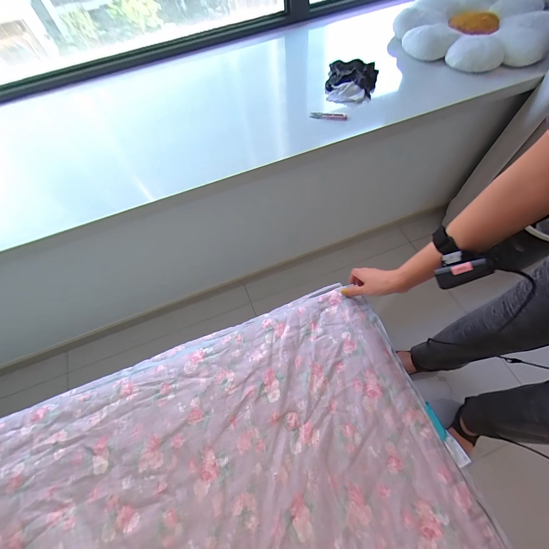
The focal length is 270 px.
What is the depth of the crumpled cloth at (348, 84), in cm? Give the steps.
Edge pixels: (325, 81), (376, 81)
Actual size ≈ 14.9 cm
Size in pixels = 376 − 325 = 51 px
Depth = focal length × actual size / size in pixels = 270 × 14.9 / 51 = 78.9 cm
